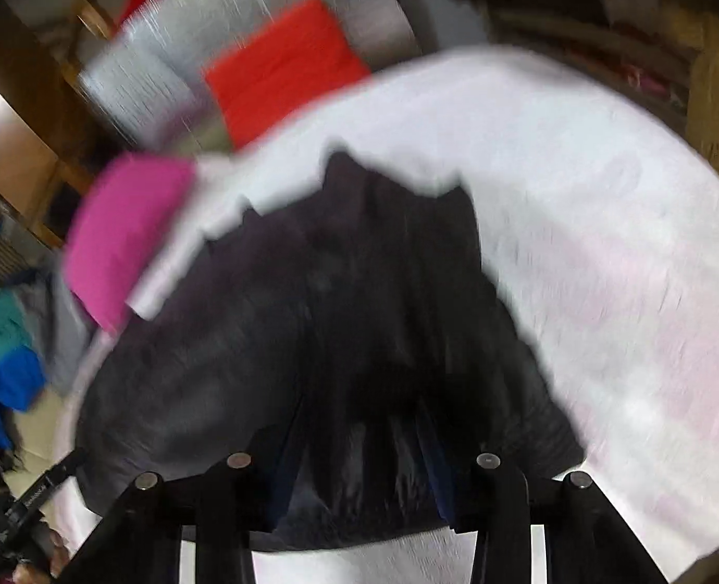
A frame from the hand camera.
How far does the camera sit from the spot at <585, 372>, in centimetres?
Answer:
14.0
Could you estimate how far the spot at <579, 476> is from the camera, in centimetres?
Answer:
5.7
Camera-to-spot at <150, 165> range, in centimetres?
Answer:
49.7
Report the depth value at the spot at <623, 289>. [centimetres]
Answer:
14.6
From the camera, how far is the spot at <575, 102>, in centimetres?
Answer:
25.3
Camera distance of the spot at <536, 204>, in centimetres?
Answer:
20.8
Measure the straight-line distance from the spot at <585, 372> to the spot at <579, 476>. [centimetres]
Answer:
10.7
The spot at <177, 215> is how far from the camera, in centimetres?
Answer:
53.3
